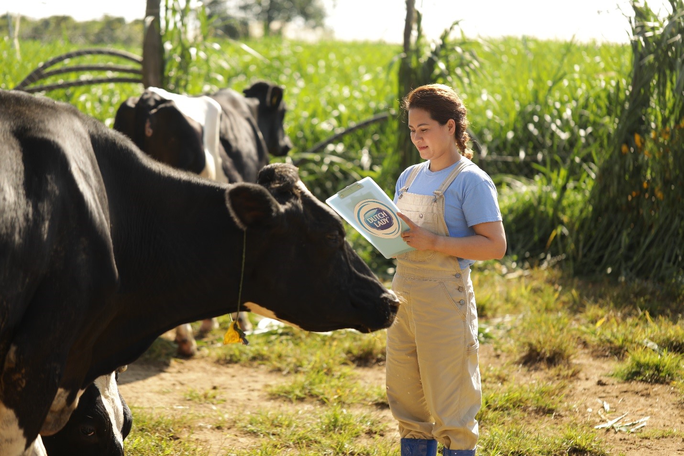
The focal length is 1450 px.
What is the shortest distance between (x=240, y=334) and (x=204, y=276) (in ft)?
1.06

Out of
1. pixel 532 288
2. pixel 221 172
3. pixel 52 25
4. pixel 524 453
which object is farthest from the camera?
pixel 52 25

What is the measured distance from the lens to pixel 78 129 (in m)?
5.06

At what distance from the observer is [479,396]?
6273mm

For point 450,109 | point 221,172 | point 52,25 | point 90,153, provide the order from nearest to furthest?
point 90,153 < point 450,109 < point 221,172 < point 52,25

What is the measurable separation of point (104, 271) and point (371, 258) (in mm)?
10156

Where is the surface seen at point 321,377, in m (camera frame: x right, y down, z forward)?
(-0.13, 0.96, 9.25)

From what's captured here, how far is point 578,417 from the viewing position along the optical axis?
325 inches

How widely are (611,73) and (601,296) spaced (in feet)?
27.3

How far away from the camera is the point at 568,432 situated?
7.58 m

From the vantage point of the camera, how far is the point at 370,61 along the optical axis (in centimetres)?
3412

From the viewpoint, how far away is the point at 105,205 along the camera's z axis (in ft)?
16.5

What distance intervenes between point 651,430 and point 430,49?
312 inches

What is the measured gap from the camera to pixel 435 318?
6.14 metres

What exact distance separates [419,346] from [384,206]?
690mm

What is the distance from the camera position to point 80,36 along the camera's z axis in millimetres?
17219

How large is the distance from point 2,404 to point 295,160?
1268 cm

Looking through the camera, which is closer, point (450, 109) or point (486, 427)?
point (450, 109)

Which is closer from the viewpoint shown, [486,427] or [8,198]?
[8,198]

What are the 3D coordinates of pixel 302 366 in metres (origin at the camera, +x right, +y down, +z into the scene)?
(-0.27, 0.94, 9.90)

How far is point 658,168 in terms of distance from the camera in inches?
499

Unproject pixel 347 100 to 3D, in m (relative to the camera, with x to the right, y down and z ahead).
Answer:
(0.09, -2.03, 23.09)

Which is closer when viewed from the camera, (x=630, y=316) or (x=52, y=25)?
(x=630, y=316)
